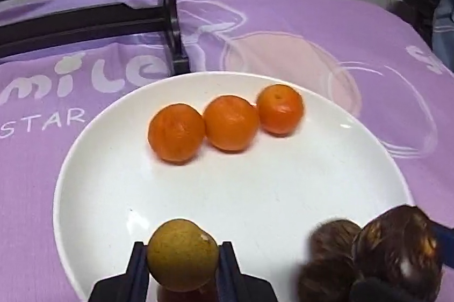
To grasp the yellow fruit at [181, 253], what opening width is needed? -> 0.9 inches
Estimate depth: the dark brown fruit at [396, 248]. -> 4.0 inches
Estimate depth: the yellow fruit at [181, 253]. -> 4.1 inches
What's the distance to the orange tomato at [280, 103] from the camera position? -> 10.3 inches
